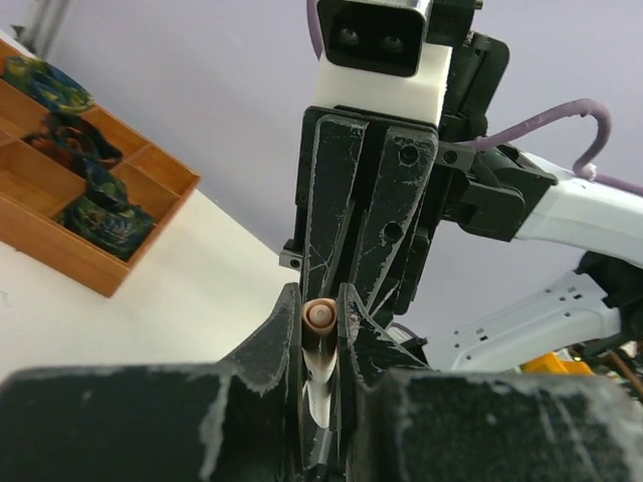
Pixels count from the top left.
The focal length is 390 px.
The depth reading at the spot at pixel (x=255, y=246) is 0.672 m.
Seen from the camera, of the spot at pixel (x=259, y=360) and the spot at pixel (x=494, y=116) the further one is the spot at pixel (x=494, y=116).
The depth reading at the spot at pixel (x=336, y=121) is 0.164 m.
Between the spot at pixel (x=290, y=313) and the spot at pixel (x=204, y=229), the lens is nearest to the spot at pixel (x=290, y=313).
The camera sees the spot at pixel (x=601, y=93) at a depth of 0.603 m.
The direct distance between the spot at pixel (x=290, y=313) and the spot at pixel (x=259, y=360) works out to 0.030 m.
